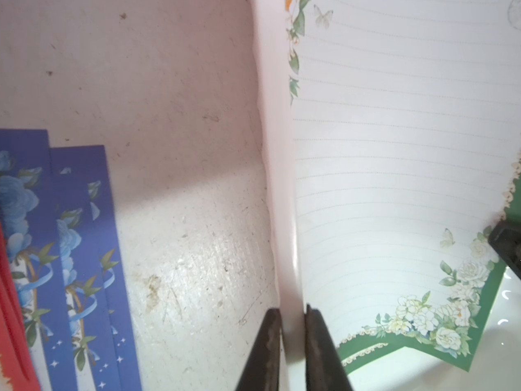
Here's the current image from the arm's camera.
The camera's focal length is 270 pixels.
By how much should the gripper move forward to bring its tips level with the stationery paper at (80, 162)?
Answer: approx. 4.7 centimetres
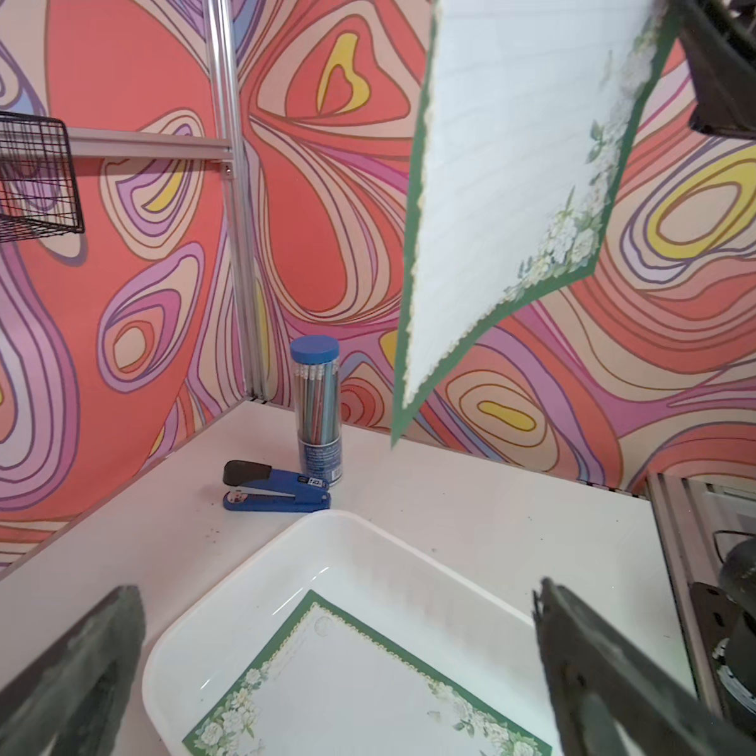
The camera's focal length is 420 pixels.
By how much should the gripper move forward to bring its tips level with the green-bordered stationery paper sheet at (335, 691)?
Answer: approx. 15.4 centimetres
